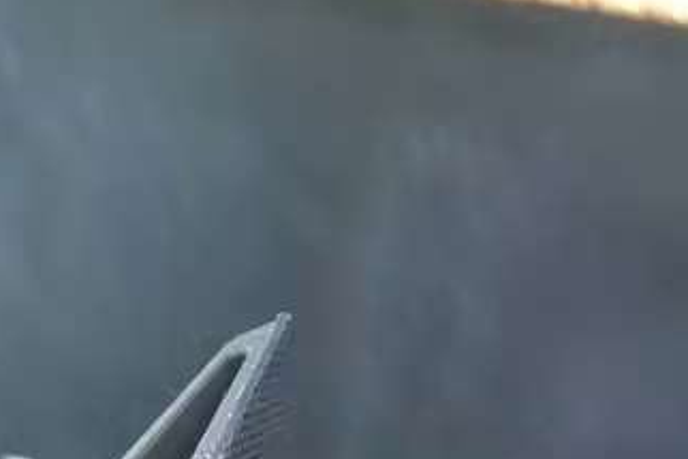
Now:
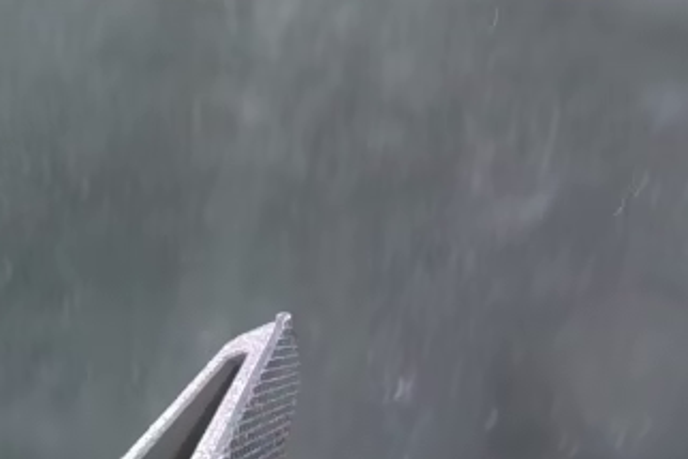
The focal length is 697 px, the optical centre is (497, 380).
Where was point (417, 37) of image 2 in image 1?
[490, 288]
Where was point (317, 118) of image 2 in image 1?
[411, 378]
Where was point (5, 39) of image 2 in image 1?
[174, 304]
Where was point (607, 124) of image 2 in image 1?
[644, 380]
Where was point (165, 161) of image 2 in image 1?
[302, 421]
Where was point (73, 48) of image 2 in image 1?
[223, 310]
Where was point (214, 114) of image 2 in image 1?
[334, 375]
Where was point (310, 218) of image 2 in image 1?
out of view
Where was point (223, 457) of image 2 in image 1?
on the gripper
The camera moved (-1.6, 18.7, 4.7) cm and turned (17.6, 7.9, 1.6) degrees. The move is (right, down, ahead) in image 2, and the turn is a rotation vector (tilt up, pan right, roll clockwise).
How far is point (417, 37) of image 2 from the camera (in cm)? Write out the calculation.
In image 1: (490, 288)
Lens distortion: small
Corrected for the turn = (490, 288) rotated by (-17.6, -7.9, -1.6) degrees = (392, 506)
Shift in y = 506 - 37 = 469 px
Pixels from centre = 506 - 380 = 126 px
Depth = (focal length * move down - pixels from centre * move ahead) / shift = (697 * 18.7 - 126 * 4.7) / 469 = (13033.9 - 592.2) / 469 = 12441.7 / 469 = 26.5 cm
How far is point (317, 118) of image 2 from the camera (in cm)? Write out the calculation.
In image 1: (411, 378)
Lens distortion: small
Corrected for the turn = (411, 378) rotated by (-17.6, -7.9, -1.6) degrees = (307, 606)
Shift in y = 606 - 118 = 488 px
Pixels from centre = 606 - 380 = 226 px
Depth = (focal length * move down - pixels from centre * move ahead) / shift = (697 * 18.7 - 226 * 4.7) / 488 = (13033.9 - 1062.2) / 488 = 11971.7 / 488 = 24.5 cm
